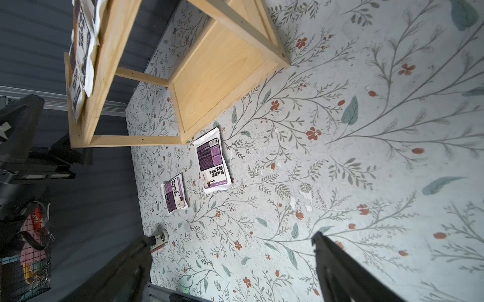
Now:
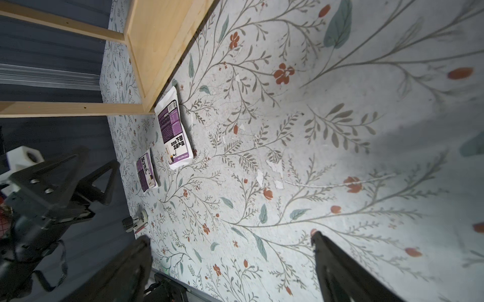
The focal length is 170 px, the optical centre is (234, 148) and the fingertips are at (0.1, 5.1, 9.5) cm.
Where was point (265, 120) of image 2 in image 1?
[298, 162]
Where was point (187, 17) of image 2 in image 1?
[237, 90]
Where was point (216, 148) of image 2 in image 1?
[254, 178]
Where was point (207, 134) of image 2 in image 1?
[246, 167]
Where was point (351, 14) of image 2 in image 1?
[358, 108]
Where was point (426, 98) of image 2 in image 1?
[402, 161]
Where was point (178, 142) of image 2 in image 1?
[218, 171]
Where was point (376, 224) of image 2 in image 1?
[380, 236]
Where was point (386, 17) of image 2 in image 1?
[378, 114]
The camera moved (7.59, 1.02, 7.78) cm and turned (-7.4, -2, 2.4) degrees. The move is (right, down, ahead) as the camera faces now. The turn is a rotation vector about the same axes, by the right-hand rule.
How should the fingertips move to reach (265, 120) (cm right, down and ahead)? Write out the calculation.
Match in image 1: (298, 162)
Lens distortion: small
With the camera's turn undone = (298, 162) rotated by (7.4, 2, -2.4) degrees = (305, 137)
Disparity in x = 305 - 265 = 40 px
Pixels from centre = 305 - 234 = 71 px
Depth = (focal length × move right - pixels from centre × move ahead) / disparity = (170 × 7.59 - 71 × 7.78) / 40 = (1290.3 - 552.38) / 40 = 737.92 / 40 = 18.4 cm
Right of the camera ≈ 3.3 cm
Down from the camera ≈ -2.8 cm
Offset = (right, down, depth) - fingertips = (3.3, -2.8, 18.4) - (0.1, 5.1, 9.5) = (3.2, -7.9, 8.9) cm
Between the fingers? no
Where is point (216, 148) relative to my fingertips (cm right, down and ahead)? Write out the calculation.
Match in image 1: (254, 178)
Lens distortion: small
With the camera's turn undone = (254, 178) rotated by (7.4, 2, -2.4) degrees = (261, 155)
Disparity in x = 261 - 216 = 45 px
Pixels from centre = 261 - 234 = 27 px
Depth = (focal length × move right - pixels from centre × move ahead) / disparity = (170 × 7.59 - 27 × 7.78) / 45 = (1290.3 - 210.06) / 45 = 1080.24 / 45 = 24.0 cm
Right of the camera = (x - centre x) × depth / focal length = (216 - 234) × 24.0 / 170 = -2.5 cm
Down from the camera = (y - centre y) × depth / focal length = (148 - 148) × 24.0 / 170 = 0.0 cm
Offset = (right, down, depth) - fingertips = (-2.5, 0.0, 24.0) - (0.1, 5.1, 9.5) = (-2.6, -5.1, 14.5) cm
Between the fingers? no
